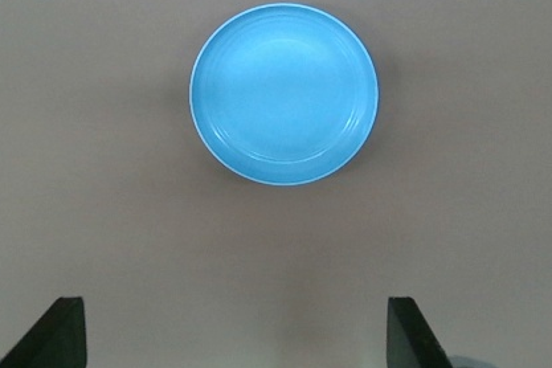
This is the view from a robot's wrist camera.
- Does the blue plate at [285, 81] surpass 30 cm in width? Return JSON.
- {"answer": false}
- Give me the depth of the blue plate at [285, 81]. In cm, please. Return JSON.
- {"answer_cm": 55}
